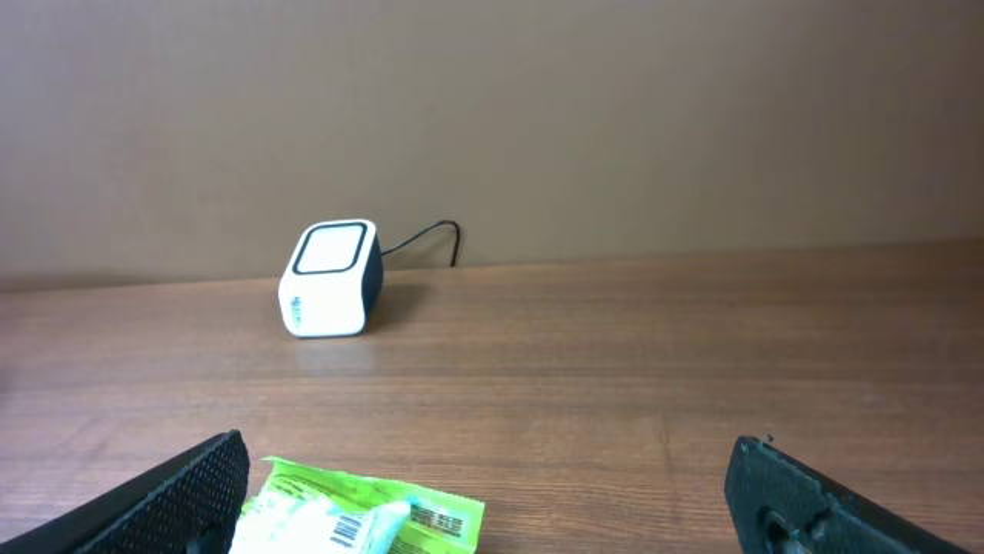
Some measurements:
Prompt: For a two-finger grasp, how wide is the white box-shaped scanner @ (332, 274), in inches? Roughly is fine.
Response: 4 in

